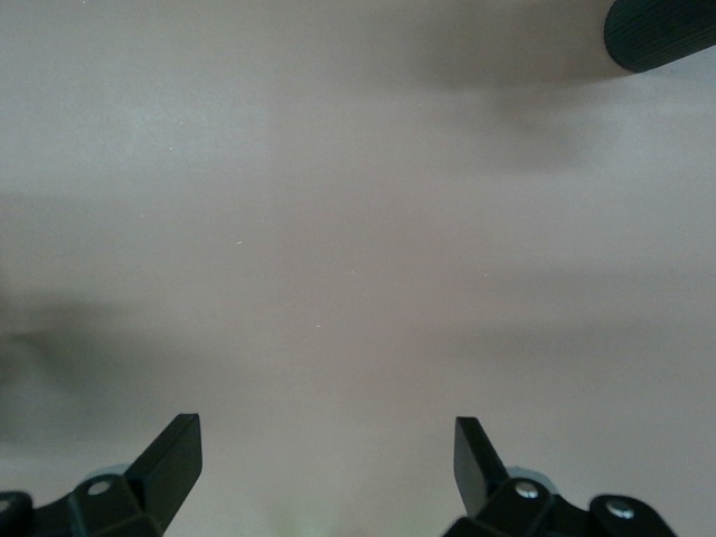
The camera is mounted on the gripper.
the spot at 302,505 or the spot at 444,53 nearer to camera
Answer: The spot at 444,53 is the nearer one.
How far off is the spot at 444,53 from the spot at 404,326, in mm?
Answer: Estimated: 348 mm.
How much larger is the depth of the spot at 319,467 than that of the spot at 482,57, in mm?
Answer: Just about 114 mm.
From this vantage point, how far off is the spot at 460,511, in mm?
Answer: Its depth is about 645 mm.
